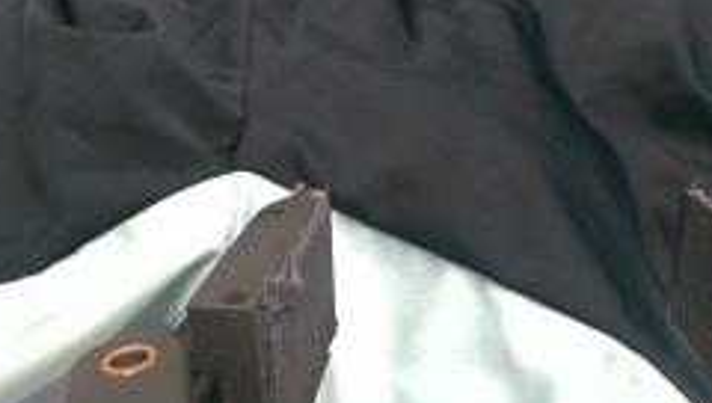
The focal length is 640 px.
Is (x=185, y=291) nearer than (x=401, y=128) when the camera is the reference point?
Yes

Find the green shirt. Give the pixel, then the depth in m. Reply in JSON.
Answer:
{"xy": [464, 395], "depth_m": 0.149}

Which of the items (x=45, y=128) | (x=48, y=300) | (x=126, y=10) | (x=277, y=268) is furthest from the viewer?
(x=126, y=10)

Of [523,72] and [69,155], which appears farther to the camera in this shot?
[523,72]

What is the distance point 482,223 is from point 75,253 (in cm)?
9.6

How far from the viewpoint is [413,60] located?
20.5cm

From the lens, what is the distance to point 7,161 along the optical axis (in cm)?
16.0

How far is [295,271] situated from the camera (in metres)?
0.09

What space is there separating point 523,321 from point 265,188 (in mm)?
73

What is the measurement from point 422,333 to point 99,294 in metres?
0.07

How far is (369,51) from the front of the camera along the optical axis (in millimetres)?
209

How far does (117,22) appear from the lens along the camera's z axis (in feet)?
0.62

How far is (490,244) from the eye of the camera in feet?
0.54

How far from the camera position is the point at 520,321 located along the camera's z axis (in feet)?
0.51

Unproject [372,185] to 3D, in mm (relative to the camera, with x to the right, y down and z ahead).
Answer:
(5, -4, 170)

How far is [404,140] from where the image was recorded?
178mm

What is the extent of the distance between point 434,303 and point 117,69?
0.10 metres

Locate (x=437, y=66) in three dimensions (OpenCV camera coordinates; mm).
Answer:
(26, -42, 199)
